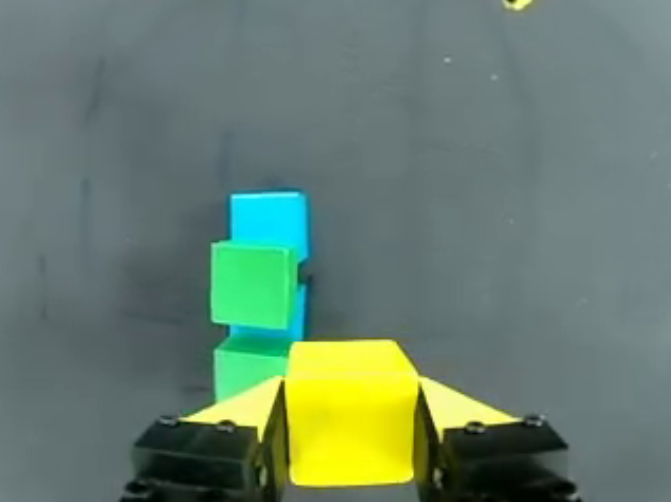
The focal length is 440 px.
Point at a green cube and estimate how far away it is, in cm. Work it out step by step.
Location: (252, 275)
Opposite edges: (212, 281), (296, 290)
Apparent size = √((296 - 212)² + (290 - 281)²) = 84 px
Physical size ≈ 3.2 cm
Depth = focal length × physical size / apparent size = 440 × 3.2 / 84 = 16.8 cm
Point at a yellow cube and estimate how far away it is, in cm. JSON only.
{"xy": [351, 387], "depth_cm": 10.0}
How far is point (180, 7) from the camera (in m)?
0.221
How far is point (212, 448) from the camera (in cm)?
6.9
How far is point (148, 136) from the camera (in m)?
0.220
